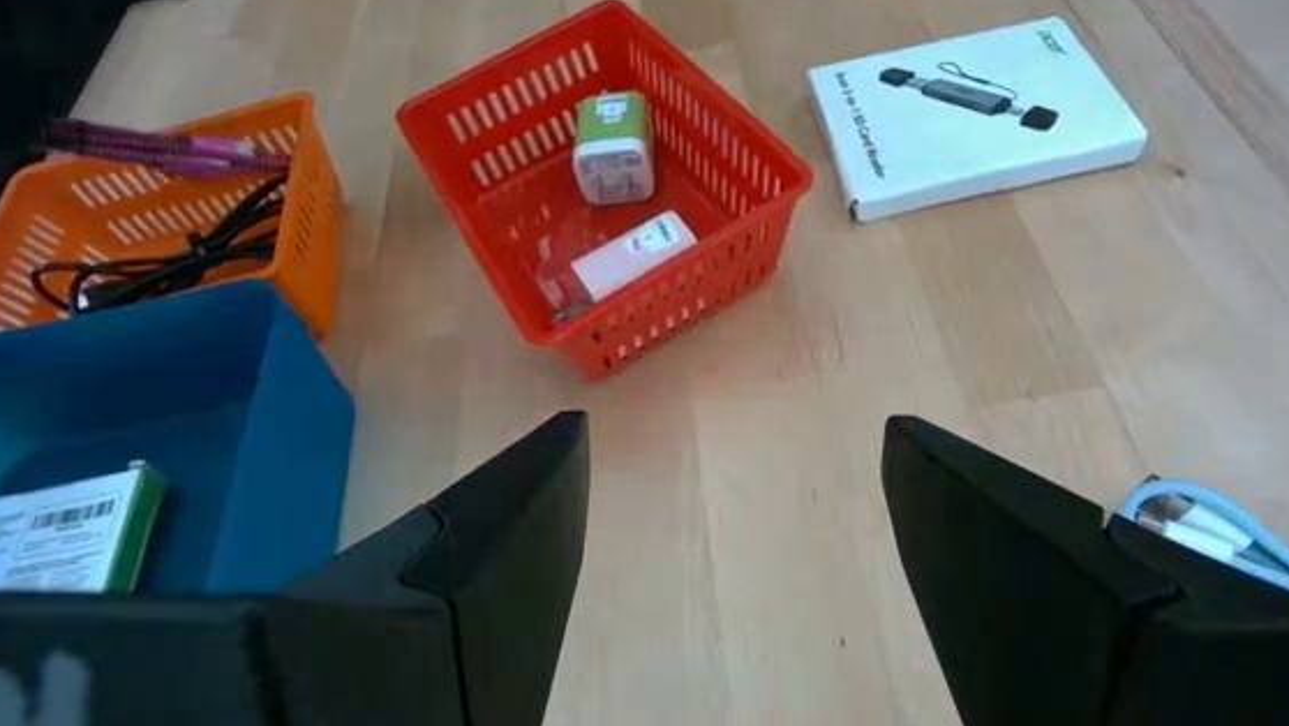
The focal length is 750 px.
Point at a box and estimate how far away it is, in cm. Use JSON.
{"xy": [964, 116], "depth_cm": 31.6}
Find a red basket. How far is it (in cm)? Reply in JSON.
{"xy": [488, 126], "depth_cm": 34.5}
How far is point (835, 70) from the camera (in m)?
0.35
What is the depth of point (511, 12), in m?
0.46
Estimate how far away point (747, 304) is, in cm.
30.1
